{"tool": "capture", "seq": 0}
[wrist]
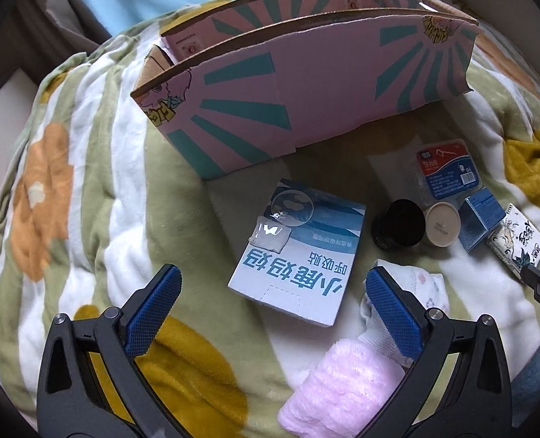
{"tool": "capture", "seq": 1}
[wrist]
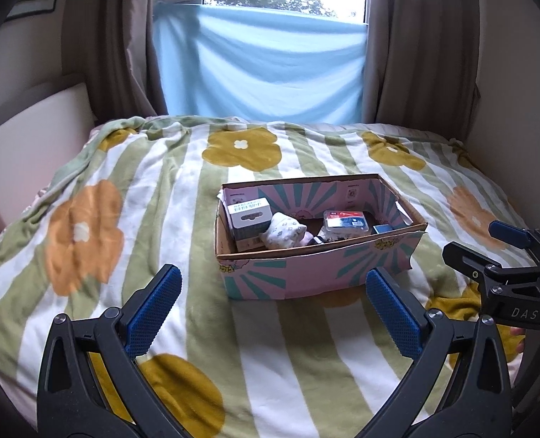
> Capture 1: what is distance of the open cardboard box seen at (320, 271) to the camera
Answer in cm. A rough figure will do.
Roughly 29 cm.
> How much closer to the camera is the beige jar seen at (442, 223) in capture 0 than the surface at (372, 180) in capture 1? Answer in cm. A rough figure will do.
27 cm.
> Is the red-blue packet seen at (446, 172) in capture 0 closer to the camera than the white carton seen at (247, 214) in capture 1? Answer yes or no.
Yes.
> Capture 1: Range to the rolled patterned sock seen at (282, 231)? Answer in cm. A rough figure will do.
Roughly 35 cm.
